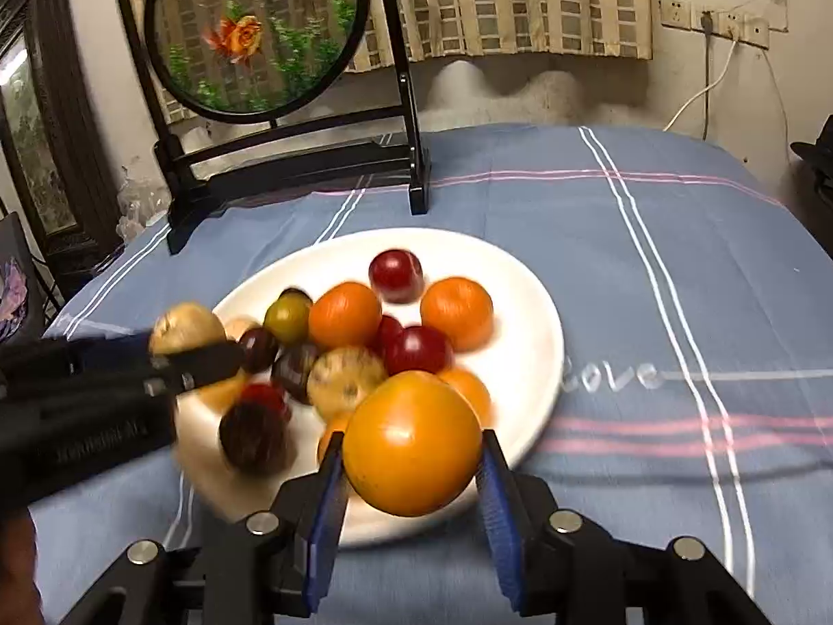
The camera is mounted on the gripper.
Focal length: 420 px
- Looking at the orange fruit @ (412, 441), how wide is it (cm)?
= 4
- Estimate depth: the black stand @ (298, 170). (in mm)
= 494
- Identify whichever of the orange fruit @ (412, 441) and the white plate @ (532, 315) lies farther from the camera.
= white plate
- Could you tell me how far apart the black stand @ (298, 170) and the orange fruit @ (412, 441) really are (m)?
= 0.48
